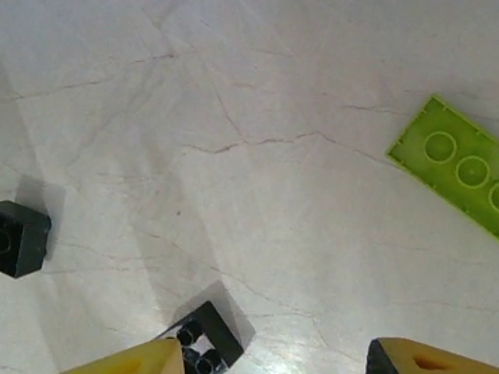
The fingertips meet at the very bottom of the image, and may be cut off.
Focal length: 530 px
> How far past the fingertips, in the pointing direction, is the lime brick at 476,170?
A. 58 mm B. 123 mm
B. 123 mm
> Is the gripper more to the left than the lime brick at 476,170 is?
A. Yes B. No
A. Yes
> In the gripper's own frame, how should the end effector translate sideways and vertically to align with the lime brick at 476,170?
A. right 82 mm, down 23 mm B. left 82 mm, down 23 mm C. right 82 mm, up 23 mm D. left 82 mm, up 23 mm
A. right 82 mm, down 23 mm
